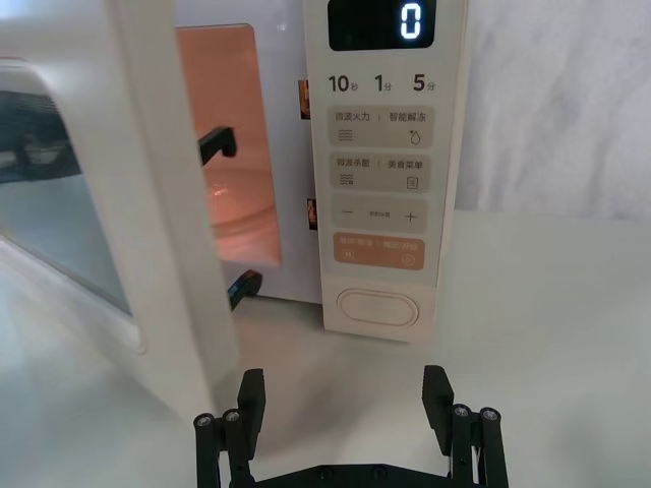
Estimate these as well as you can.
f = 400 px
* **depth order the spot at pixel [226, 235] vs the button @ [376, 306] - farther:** The spot at pixel [226, 235]
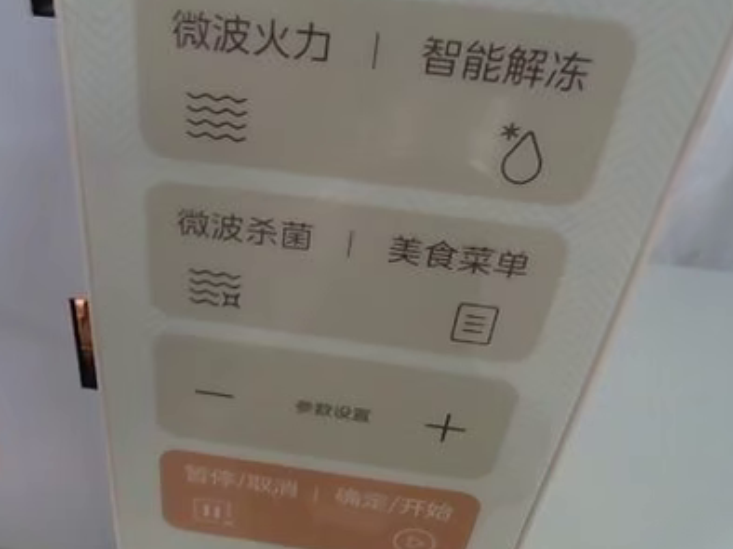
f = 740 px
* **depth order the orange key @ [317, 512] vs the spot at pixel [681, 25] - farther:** The orange key @ [317, 512]
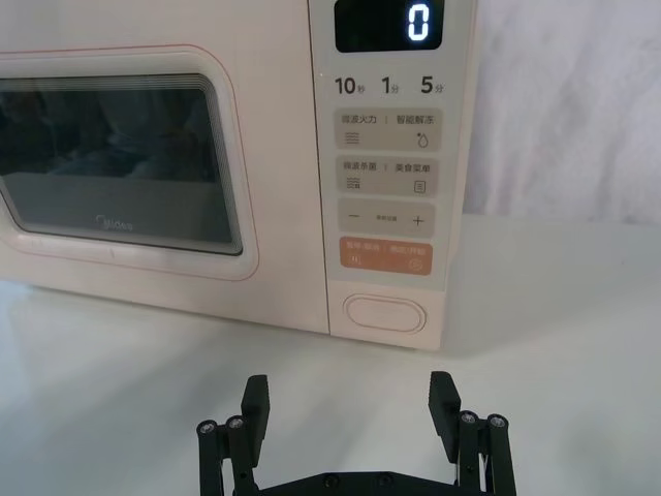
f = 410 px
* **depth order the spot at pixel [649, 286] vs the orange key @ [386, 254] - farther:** The spot at pixel [649, 286]
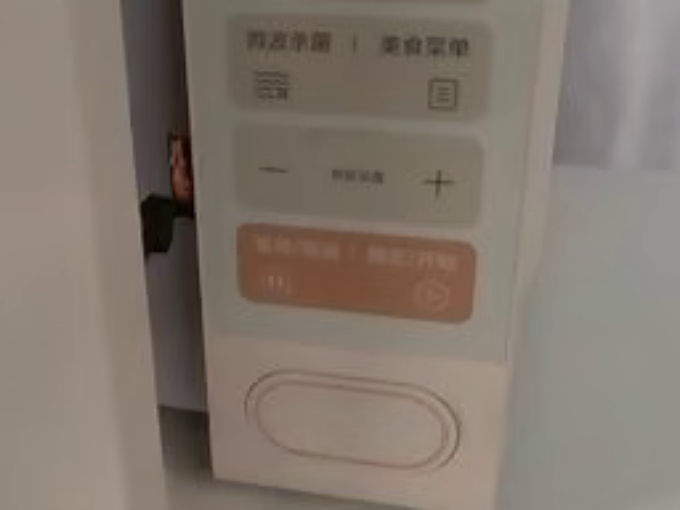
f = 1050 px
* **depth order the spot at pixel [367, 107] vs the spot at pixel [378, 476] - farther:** The spot at pixel [378, 476]
